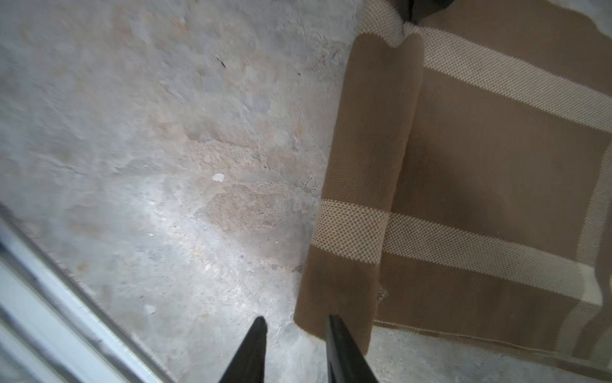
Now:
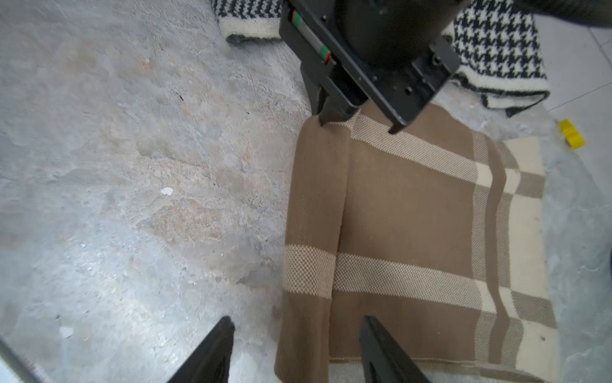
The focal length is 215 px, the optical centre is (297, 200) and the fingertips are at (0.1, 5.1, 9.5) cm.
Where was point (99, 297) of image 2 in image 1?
[171, 281]
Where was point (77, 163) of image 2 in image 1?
[133, 153]
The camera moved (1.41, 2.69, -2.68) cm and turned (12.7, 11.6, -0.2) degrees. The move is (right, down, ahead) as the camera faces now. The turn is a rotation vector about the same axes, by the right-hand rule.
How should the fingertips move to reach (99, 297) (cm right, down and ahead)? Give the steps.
In image 1: (171, 281)
Lens distortion: small
Without the rotation = (171, 281) rotated by (-12.7, -11.6, 0.2) degrees = (79, 362)
Parallax in y = 362 − 297 = 65 px
Pixels from centre = 362 − 200 = 162 px
Depth = (focal length × move down − pixels from centre × move ahead) ÷ parallax = (215 × 2.69 − 162 × (-2.68)) ÷ 65 = (578.35 − (-434.16)) ÷ 65 = 1012.51 ÷ 65 = 15.6 cm
Right of the camera ≈ -14.5 cm
Down from the camera ≈ 6.5 cm
Offset = (right, down, depth) − fingertips = (-14.5, 6.5, 15.6) − (0.1, 5.1, 9.5) = (-14.6, 1.4, 6.1) cm
Between the fingers? no
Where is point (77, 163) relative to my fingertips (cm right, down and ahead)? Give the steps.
In image 1: (133, 153)
Lens distortion: small
Without the rotation = (133, 153) rotated by (-12.7, -11.6, 0.2) degrees = (57, 196)
Parallax in y = 196 − 163 = 33 px
Pixels from centre = 196 − 200 = -4 px
Depth = (focal length × move down − pixels from centre × move ahead) ÷ parallax = (215 × 2.69 − (-4) × (-2.68)) ÷ 33 = (578.35 − 10.72) ÷ 33 = 567.63 ÷ 33 = 17.2 cm
Right of the camera ≈ -17.7 cm
Down from the camera ≈ -2.8 cm
Offset = (right, down, depth) − fingertips = (-17.7, -2.8, 17.2) − (0.1, 5.1, 9.5) = (-17.8, -7.9, 7.7) cm
Between the fingers? no
